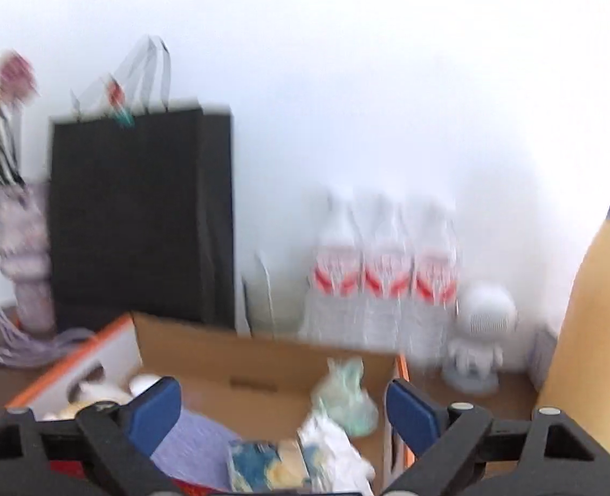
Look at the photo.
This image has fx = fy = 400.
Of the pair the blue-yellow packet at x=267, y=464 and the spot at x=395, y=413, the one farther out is the blue-yellow packet at x=267, y=464.
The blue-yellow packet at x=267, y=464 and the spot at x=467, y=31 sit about 0.546 meters from each other.
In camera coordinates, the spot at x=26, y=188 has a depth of 0.479 meters.
